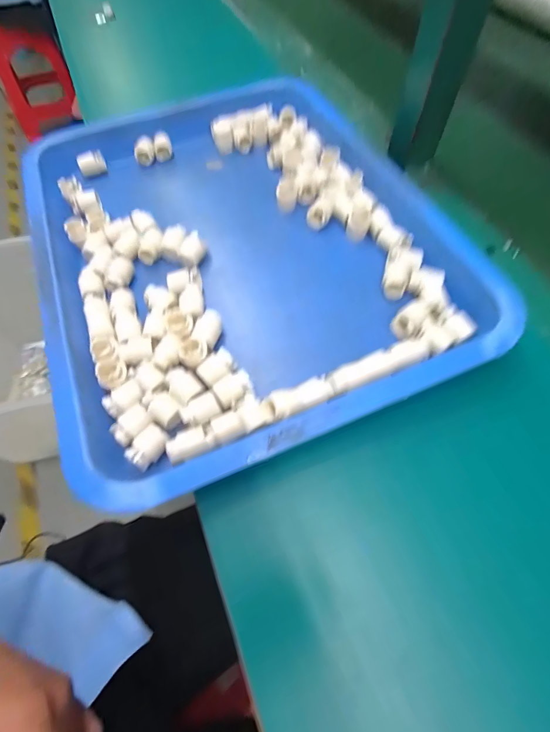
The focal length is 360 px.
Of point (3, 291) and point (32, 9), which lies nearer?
point (3, 291)

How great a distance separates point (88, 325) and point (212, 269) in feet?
0.392

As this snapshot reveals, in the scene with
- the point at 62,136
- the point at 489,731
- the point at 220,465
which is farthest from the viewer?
the point at 62,136

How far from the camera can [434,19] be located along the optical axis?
12.14 inches

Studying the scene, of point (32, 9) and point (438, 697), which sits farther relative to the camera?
point (32, 9)

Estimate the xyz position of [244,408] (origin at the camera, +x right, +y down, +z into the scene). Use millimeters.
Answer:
(-21, 30, 255)

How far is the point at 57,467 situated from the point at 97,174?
0.933 m

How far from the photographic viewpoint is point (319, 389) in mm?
260

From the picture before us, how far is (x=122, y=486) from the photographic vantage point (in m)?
0.217

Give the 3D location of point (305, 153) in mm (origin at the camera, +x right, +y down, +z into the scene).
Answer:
(34, -235, 400)

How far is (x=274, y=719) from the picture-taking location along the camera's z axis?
30.7cm

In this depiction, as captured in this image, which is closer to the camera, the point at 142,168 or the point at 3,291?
the point at 142,168

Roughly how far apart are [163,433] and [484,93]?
622mm

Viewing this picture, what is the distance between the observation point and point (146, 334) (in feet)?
0.951

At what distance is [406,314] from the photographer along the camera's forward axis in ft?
0.945

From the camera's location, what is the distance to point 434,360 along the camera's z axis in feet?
0.830

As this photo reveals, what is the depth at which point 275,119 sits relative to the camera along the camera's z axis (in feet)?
1.491

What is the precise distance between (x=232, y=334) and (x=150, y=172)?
0.865 ft

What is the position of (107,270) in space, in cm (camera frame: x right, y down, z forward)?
(-15.2, -8.6, 32.7)

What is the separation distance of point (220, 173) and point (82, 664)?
0.496m

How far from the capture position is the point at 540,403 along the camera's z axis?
31.1 cm

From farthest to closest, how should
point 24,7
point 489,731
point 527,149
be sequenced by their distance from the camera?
point 24,7, point 527,149, point 489,731

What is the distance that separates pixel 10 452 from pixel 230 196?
36.76 inches
